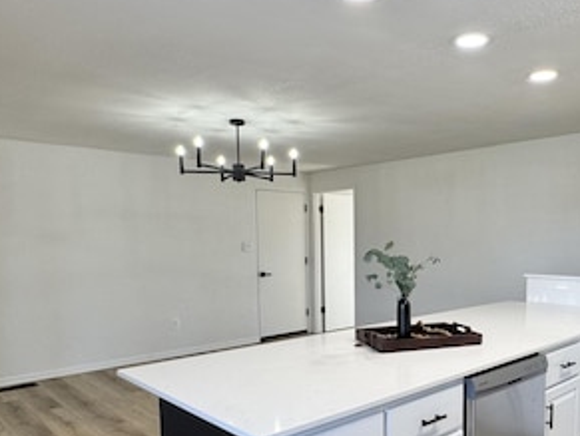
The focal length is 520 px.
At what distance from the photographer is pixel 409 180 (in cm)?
577

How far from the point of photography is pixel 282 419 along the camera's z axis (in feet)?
4.58

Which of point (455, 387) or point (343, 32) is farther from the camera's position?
point (343, 32)

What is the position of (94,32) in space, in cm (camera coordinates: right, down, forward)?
(-79, -75, 248)

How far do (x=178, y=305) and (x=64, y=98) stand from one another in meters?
2.94

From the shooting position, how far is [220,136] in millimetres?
4725

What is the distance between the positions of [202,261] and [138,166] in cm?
122

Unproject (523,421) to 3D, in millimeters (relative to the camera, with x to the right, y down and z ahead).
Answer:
(1009, 881, 2034)

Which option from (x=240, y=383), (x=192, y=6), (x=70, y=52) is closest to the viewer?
(x=240, y=383)

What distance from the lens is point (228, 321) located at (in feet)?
20.7

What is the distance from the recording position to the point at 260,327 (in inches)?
259

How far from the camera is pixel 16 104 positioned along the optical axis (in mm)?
3781

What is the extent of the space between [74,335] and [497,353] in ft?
14.6

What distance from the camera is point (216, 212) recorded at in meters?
6.28

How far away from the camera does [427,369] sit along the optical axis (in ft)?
6.07

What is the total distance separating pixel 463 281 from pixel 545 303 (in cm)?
167

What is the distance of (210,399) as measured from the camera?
160cm

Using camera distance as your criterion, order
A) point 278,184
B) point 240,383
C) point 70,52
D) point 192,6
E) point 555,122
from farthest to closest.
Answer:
point 278,184
point 555,122
point 70,52
point 192,6
point 240,383

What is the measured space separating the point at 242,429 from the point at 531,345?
147 cm

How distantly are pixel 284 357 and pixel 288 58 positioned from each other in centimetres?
146

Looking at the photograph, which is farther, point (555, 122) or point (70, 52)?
point (555, 122)

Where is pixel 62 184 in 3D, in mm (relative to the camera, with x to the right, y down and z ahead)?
(-2064, -254, 5369)

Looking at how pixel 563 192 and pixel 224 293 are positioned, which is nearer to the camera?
pixel 563 192
